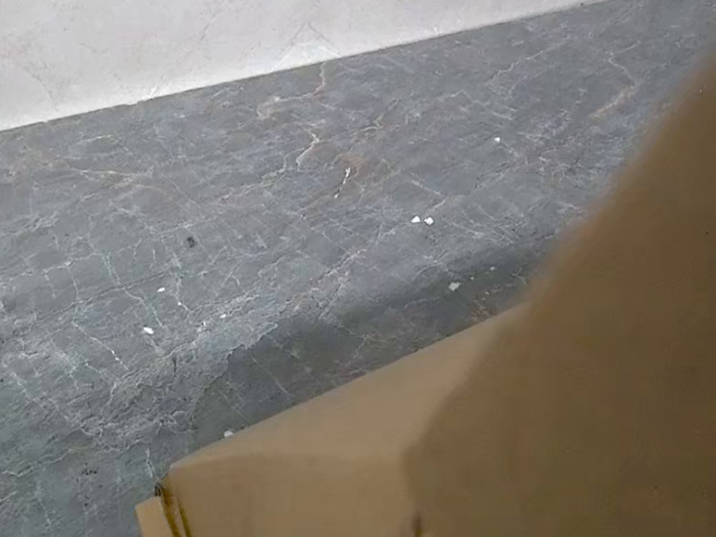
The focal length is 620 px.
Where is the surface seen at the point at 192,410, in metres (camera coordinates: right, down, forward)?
(-0.071, 0.055, 0.255)

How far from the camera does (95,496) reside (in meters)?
0.224

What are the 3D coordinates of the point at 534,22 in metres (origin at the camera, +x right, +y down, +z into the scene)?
(0.159, -0.215, 0.604)

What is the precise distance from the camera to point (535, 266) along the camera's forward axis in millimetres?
344

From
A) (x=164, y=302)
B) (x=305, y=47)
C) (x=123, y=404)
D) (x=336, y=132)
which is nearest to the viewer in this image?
(x=123, y=404)

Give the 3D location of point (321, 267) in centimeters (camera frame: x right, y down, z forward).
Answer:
(-2.1, -0.1, 32.9)

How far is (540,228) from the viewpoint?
368mm

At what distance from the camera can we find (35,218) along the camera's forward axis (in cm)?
33.8

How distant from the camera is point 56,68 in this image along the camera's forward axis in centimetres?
43.7

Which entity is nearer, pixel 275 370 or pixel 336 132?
pixel 275 370

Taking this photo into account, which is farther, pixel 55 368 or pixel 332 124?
pixel 332 124

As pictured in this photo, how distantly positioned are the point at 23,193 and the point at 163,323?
14.6cm

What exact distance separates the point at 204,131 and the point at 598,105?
11.40 inches

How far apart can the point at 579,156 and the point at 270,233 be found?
21.5 centimetres

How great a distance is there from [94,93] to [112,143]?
86 millimetres

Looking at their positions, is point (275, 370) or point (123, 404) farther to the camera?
point (275, 370)

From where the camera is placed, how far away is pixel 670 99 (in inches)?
19.72

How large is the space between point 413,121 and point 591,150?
11.6cm

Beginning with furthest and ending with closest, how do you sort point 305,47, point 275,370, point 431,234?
point 305,47 → point 431,234 → point 275,370

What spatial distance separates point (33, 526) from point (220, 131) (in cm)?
27.7

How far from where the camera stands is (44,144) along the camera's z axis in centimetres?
39.4

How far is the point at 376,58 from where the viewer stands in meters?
0.525

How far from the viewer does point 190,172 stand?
0.383 meters
